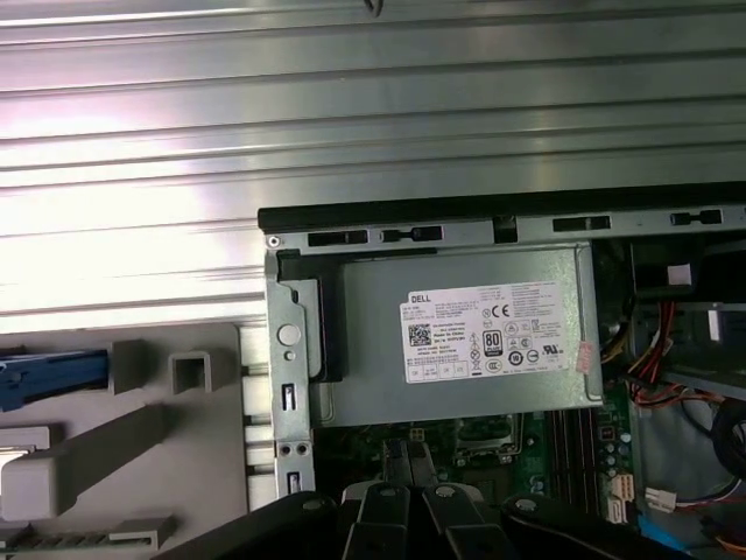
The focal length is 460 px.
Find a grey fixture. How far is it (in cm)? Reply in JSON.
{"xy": [128, 443], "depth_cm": 30.9}
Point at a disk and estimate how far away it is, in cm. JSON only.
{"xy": [53, 373], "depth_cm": 27.2}
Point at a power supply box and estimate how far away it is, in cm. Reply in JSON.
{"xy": [466, 338], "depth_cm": 21.7}
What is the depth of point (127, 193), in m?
0.38
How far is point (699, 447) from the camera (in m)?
0.37
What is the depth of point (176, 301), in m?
0.37
